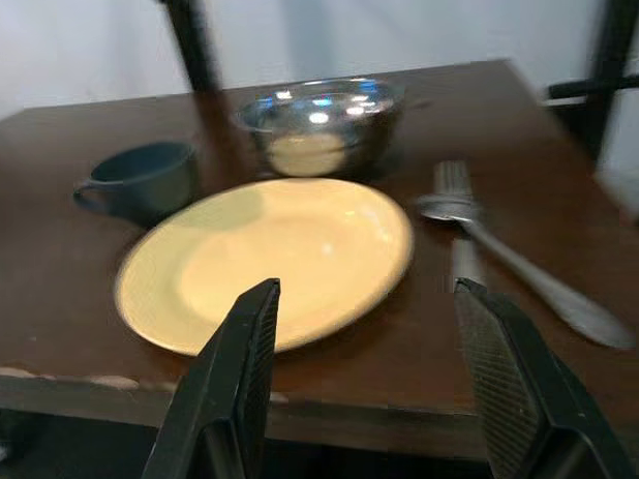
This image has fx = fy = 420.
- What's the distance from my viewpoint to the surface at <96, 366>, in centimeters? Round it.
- Approx. 26 cm
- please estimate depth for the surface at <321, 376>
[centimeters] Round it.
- Approx. 22 cm
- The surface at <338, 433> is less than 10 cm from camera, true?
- No
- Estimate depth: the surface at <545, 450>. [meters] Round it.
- Approx. 0.07 m
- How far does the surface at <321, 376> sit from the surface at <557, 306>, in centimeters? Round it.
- Approx. 13 cm
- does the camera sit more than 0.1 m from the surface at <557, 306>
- Yes
